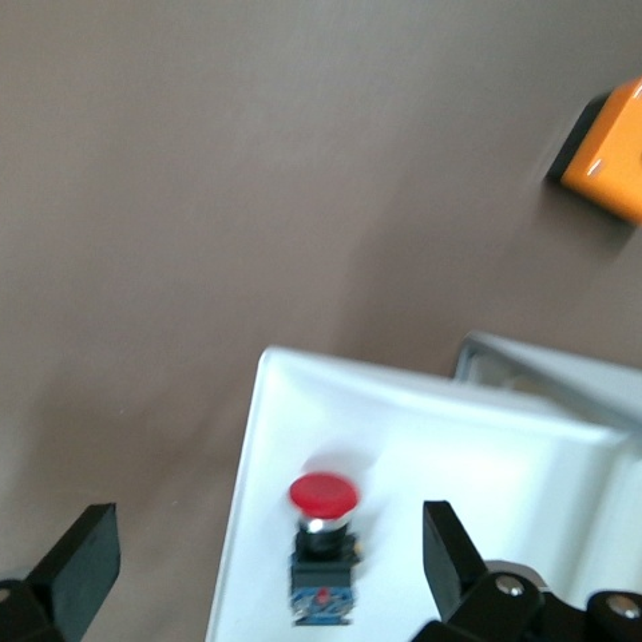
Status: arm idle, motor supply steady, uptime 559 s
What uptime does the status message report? 559 s
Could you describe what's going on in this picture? A close-up view from above shows a white tray on a plain brownish-grey surface, with a red-topped push button inside it. Two black gripper fingers reach in from the bottom edge. An orange and black object is partly visible at the upper right.
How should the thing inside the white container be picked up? Grip its body from the sides, without pressing the top.
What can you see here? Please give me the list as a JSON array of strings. ["push button", "white tray", "orange and black object", "grey-rimmed container", "black gripper fingers", "brownish-grey surface"]
So how far away from us is the button at (323, 549) in this picture (centimetres)? 27.9 cm.
Lateral offset direction of the button at (323, 549) relative to the TCP: left or right? Right.
